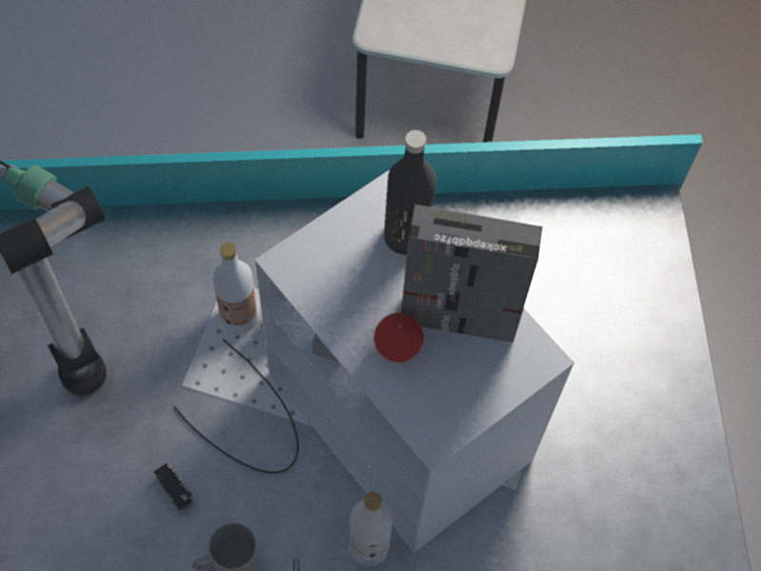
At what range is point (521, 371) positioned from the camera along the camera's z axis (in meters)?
2.086

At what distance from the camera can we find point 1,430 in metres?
2.537

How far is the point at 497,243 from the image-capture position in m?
1.851

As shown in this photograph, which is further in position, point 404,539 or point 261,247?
point 261,247

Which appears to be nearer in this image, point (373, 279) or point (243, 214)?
point (373, 279)

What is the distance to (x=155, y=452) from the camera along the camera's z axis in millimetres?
2527

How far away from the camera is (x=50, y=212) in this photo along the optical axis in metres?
2.254

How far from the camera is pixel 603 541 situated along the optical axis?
2476mm

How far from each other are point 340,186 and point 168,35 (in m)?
1.512

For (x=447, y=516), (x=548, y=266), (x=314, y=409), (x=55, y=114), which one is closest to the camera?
(x=447, y=516)

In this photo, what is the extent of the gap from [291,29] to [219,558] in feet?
6.846

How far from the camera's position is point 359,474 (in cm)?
251.2

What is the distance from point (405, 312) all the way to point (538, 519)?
2.096ft

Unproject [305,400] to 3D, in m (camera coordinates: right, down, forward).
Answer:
(-0.149, 0.228, 2.576)

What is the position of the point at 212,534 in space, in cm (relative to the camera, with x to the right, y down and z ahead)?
(-30.7, 45.5, 236.9)

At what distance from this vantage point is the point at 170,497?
8.057 ft

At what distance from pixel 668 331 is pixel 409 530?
68.7 centimetres
